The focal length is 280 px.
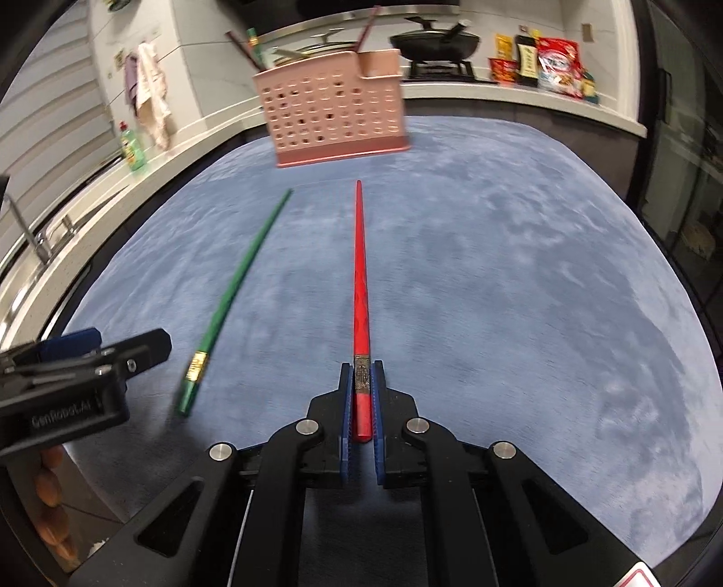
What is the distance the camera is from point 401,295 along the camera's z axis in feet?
0.521

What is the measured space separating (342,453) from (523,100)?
0.860 m

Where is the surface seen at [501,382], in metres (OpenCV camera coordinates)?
(0.064, 0.037, 0.115)

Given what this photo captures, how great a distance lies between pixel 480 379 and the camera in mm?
118

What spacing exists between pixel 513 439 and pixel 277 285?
0.163 meters

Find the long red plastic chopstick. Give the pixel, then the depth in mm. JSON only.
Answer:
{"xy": [359, 280], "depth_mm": 166}

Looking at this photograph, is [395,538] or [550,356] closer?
[395,538]

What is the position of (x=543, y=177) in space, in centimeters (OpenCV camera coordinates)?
(20.3, -14.3, 24.4)

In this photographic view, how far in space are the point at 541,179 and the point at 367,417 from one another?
0.294m

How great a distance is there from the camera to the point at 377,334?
144 millimetres

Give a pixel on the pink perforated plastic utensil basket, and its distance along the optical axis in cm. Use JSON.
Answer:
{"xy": [334, 119], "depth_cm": 29.4}

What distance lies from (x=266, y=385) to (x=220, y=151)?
0.735 meters

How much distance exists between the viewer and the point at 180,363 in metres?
0.147

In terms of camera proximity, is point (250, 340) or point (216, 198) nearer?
point (250, 340)

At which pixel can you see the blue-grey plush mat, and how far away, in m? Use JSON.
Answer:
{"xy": [519, 280], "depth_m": 0.153}

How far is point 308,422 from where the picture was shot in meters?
0.077

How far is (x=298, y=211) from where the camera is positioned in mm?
244

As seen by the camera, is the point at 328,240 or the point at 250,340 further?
the point at 328,240

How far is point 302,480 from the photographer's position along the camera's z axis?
6.0 centimetres

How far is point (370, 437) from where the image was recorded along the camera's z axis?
10.6 cm
